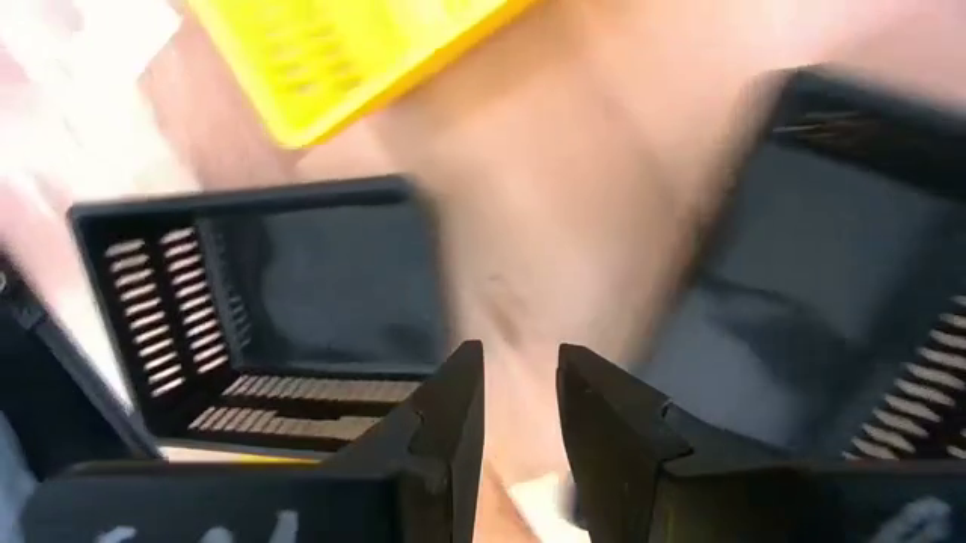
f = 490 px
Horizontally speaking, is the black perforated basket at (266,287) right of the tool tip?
no
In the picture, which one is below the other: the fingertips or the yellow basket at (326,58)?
the fingertips
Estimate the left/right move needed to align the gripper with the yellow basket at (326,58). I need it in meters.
0.072 m to the left
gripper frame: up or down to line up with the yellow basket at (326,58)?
up
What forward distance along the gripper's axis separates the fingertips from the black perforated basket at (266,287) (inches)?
approx. 5.3 in
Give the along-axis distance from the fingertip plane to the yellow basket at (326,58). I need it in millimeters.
approx. 115 mm
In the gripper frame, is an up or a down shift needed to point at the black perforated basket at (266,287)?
down
